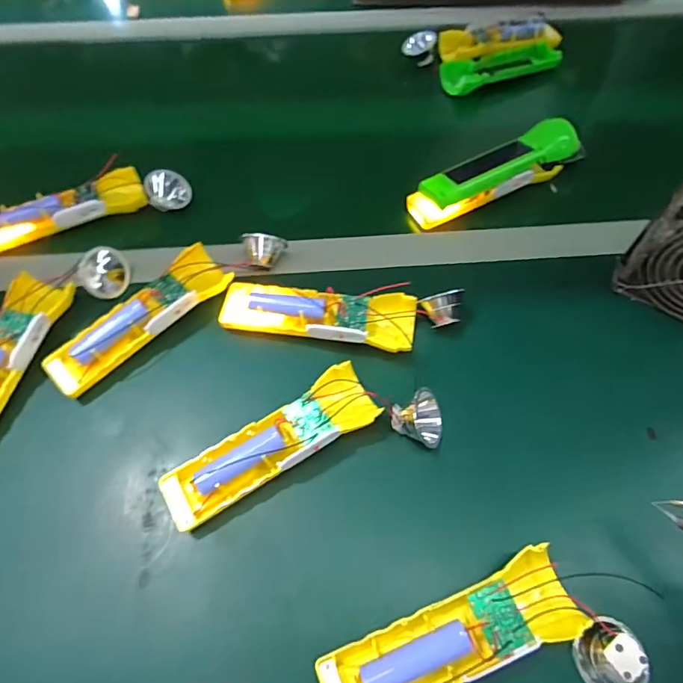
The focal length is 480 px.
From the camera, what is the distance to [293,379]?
1.314 ft

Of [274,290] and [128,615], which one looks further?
[274,290]

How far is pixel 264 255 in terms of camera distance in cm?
44.0

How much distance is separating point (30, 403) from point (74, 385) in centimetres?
4.1

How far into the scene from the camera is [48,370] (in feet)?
1.276

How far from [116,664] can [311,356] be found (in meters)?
0.245

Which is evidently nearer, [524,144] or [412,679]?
[412,679]

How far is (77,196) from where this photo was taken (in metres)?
0.477

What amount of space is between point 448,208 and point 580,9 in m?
0.519

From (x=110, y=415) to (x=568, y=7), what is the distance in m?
0.821

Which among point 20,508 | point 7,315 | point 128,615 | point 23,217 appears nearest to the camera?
point 128,615

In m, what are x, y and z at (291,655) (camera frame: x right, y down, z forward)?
(-0.032, 0.198, 0.302)

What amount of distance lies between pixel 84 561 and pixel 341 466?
0.193 metres

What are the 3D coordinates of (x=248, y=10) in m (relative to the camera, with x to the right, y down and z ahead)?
(-0.142, -0.507, 0.733)

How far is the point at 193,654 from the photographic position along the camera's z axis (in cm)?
30.4

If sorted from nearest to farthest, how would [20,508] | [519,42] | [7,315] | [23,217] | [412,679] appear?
1. [412,679]
2. [20,508]
3. [7,315]
4. [23,217]
5. [519,42]

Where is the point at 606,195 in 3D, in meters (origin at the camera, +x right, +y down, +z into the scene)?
(0.564, -0.311, 1.022)

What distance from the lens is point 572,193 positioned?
1084 mm

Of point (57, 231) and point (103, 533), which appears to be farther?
point (57, 231)

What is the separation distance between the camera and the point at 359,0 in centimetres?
70.5

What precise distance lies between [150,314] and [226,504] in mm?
167

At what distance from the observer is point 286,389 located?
1.308ft

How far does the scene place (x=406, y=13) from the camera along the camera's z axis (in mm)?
705
